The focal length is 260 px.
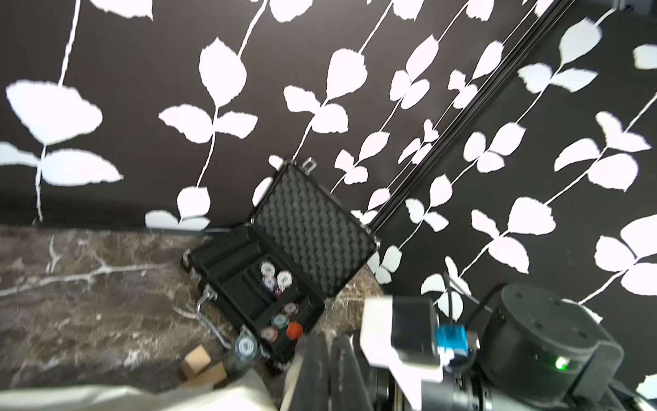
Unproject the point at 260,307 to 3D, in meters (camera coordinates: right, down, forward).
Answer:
(-0.151, 0.211, 0.578)

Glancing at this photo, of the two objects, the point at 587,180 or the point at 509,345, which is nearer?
the point at 509,345

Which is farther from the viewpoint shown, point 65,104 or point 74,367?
point 65,104

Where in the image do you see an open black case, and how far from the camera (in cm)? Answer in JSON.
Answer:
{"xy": [306, 223], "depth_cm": 66.1}

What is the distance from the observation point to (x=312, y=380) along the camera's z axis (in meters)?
0.071

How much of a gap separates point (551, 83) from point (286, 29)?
72.4 cm

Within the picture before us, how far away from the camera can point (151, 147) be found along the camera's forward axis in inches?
19.16

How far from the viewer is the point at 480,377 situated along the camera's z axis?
0.208 meters

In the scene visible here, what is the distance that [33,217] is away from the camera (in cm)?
47.2

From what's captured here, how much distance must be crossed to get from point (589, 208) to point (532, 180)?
5.19 inches

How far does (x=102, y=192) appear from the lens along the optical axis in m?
0.500

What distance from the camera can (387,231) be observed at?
1023 millimetres

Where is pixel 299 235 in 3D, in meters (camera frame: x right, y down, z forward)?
(-0.076, 0.072, 0.676)

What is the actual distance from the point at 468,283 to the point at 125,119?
3.022 ft

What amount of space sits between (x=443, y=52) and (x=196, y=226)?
74.9 cm

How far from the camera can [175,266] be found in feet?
1.786

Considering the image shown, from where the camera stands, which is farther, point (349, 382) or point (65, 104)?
point (65, 104)

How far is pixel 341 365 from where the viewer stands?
0.251ft

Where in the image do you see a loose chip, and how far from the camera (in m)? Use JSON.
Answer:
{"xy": [245, 347], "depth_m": 0.442}
